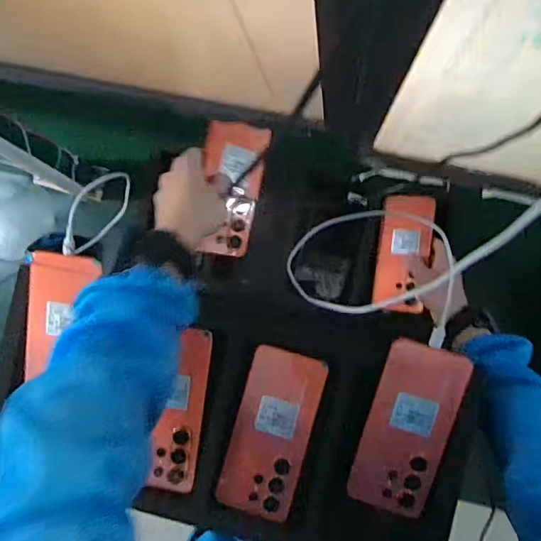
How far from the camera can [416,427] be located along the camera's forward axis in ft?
1.493

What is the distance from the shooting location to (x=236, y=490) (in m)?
0.487

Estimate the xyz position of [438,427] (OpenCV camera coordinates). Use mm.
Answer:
(159, 148, 453)

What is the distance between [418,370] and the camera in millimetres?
452

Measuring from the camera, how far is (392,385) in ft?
1.500

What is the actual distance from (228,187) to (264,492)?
32.1 centimetres

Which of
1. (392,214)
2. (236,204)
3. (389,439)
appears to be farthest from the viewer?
(392,214)

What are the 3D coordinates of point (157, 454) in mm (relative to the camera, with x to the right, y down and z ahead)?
(-117, 189, 495)

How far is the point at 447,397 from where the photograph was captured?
44.9 centimetres

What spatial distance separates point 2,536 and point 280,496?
27.6 cm

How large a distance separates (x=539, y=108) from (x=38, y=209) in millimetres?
774

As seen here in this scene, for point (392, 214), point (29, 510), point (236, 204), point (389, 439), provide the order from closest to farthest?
point (29, 510) < point (389, 439) < point (236, 204) < point (392, 214)

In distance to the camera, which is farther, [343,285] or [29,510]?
[343,285]

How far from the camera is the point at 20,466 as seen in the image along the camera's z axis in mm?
304

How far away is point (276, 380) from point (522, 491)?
239 mm

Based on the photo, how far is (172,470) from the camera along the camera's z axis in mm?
491

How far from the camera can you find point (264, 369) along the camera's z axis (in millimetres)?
492

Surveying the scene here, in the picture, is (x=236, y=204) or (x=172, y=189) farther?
(x=236, y=204)

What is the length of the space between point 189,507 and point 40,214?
55.5 cm

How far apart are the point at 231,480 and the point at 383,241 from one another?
0.404 m

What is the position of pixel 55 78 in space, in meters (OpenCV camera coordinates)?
(-0.171, -0.152, 0.380)

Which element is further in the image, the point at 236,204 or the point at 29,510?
the point at 236,204

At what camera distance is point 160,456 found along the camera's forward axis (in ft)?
1.617
